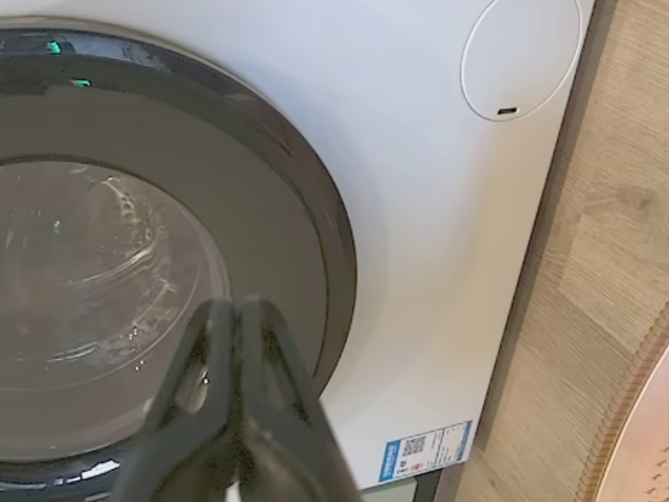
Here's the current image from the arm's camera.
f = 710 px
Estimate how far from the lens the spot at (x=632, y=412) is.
~0.489 metres
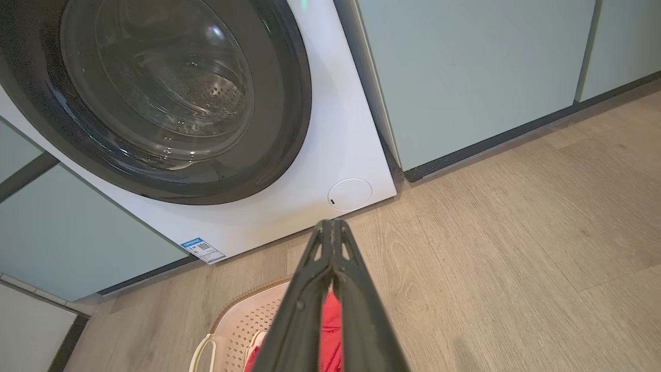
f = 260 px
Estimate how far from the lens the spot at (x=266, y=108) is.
~0.464 metres
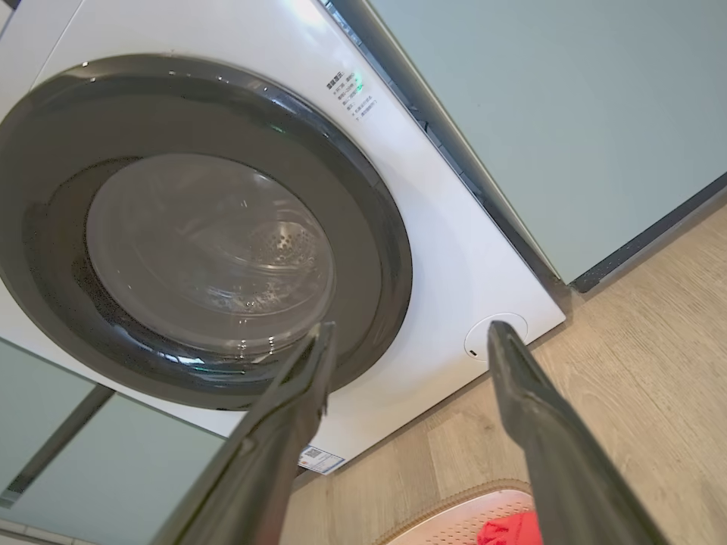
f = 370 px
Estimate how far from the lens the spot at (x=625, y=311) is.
~0.576 metres
